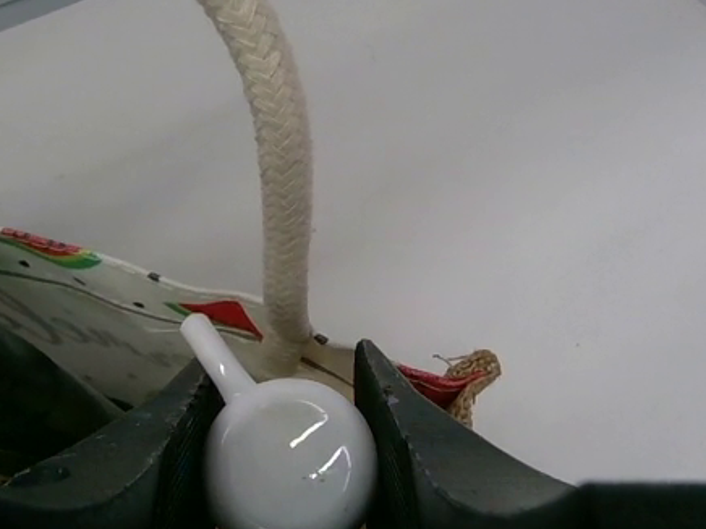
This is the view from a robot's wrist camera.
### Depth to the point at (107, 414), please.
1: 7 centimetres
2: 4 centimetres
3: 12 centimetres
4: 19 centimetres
4

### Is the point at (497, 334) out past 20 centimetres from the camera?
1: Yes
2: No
1

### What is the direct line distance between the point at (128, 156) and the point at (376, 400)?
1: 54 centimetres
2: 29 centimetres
2

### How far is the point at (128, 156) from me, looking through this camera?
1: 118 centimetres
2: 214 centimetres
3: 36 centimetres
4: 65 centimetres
3

